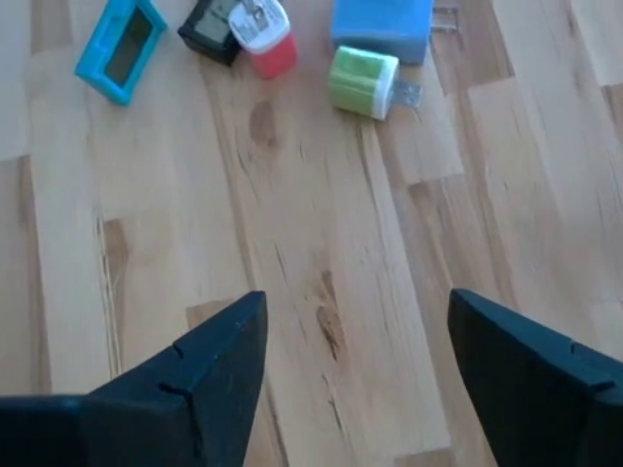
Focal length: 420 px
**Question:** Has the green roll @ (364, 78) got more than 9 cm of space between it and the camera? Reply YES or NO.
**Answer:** YES

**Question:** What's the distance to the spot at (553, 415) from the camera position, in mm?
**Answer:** I'd estimate 64 mm.

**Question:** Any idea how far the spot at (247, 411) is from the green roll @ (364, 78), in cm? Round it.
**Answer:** roughly 19 cm

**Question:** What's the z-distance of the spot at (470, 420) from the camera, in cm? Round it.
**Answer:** About 22 cm.

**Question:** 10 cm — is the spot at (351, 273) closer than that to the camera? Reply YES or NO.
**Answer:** NO

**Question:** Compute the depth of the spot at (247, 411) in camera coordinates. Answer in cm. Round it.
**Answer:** It's roughly 9 cm from the lens.

